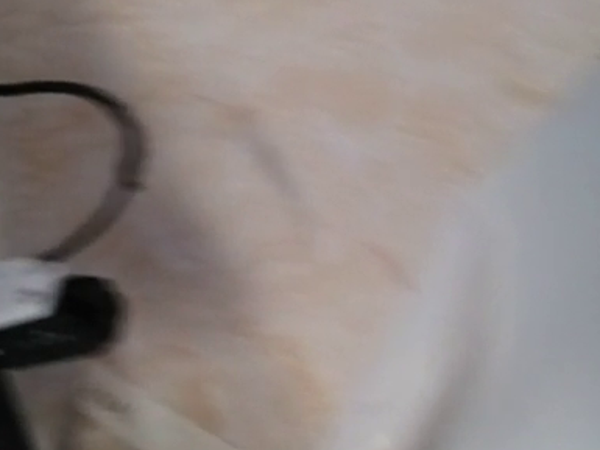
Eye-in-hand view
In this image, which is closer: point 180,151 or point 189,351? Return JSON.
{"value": "point 189,351"}

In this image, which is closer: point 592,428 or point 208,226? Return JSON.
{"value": "point 592,428"}

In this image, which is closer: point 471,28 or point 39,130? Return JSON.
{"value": "point 471,28"}

